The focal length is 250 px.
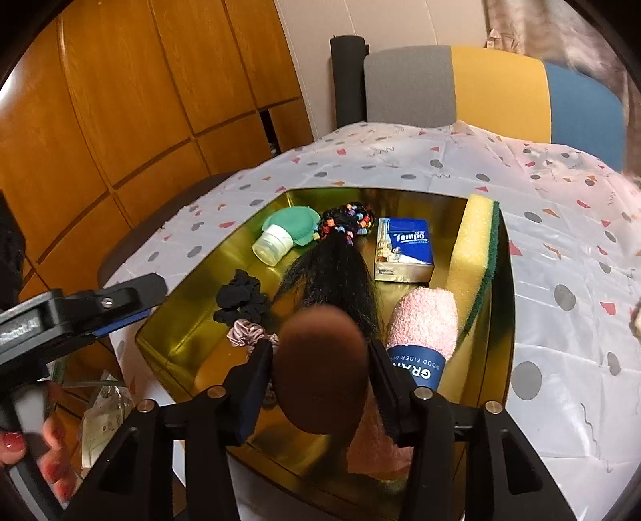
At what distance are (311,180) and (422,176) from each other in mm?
212

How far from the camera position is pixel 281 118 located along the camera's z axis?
107.4 cm

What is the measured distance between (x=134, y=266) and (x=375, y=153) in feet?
1.908

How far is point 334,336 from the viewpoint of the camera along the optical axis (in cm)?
9.6

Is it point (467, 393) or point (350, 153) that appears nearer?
point (467, 393)

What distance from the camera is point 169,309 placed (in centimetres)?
21.2

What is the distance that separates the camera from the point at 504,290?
140 millimetres

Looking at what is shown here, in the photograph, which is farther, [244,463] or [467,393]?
[467,393]

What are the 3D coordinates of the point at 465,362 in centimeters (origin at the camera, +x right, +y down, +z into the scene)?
(10.9, 6.0, 15.1)

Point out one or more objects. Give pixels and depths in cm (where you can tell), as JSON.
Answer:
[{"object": "rolled pink cloth", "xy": [425, 325], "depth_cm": 13.5}, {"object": "blue tissue pack", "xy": [403, 249], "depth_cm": 20.6}, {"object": "black scrunchie", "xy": [240, 299], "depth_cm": 21.1}, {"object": "gold tray", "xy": [180, 349], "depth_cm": 22.2}, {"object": "yellow-green sponge", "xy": [475, 257], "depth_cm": 13.0}, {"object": "green-based clear bottle", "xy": [277, 243]}]

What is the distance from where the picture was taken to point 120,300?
0.092m

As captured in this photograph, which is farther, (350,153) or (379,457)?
(350,153)

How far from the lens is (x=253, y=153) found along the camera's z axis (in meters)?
1.043

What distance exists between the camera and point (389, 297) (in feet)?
0.696

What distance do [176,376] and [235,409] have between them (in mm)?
181

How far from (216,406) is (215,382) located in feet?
0.474

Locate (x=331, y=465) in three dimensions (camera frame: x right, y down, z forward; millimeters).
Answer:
(9, 119, 126)

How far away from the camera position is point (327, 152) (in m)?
0.567
